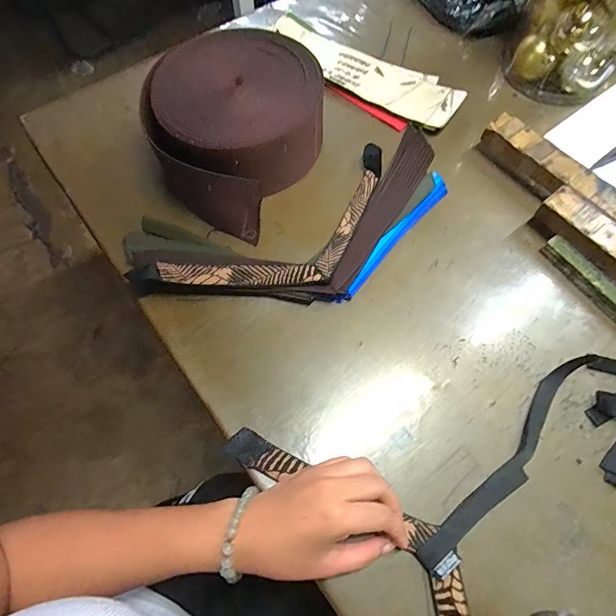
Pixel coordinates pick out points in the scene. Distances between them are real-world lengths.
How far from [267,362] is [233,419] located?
63mm

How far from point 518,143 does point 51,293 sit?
4.499ft

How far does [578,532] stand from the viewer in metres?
0.330

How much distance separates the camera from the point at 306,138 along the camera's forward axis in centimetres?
43.8

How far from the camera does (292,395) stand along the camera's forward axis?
378 millimetres

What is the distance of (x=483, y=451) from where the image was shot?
355mm

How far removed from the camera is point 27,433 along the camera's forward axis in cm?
107.1

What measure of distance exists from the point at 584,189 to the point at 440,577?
1.333ft

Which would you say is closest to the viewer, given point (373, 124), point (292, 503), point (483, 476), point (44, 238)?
point (292, 503)

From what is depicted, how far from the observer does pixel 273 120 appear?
1.413ft

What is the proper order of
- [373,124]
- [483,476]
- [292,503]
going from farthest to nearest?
[373,124]
[483,476]
[292,503]

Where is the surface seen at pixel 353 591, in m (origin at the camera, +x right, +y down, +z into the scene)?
(0.036, 0.223, 0.312)

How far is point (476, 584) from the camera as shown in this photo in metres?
0.312

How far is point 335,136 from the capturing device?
507mm

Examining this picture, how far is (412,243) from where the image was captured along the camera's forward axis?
448 mm

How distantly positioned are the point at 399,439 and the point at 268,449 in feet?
0.389

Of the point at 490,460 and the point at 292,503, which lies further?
the point at 490,460

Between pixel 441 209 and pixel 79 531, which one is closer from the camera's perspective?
pixel 79 531

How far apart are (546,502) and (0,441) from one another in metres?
1.280

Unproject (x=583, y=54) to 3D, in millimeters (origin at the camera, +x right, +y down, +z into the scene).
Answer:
(343, -316, 493)

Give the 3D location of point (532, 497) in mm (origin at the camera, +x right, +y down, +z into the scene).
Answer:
(192, 163, 339)

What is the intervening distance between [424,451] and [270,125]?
364mm
